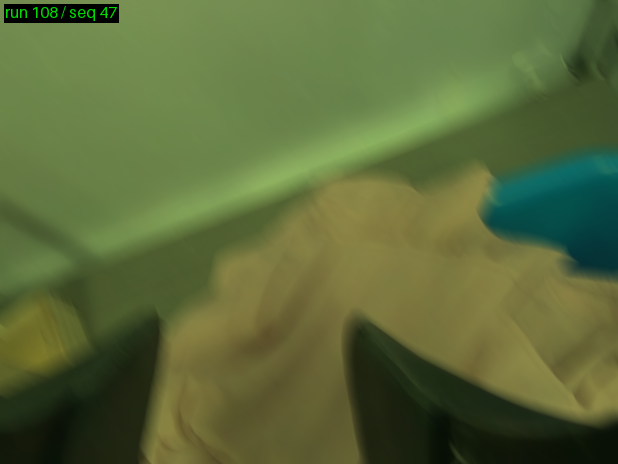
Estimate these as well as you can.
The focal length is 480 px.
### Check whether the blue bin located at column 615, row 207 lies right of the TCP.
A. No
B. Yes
B

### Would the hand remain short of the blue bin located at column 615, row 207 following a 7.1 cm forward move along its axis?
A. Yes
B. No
A

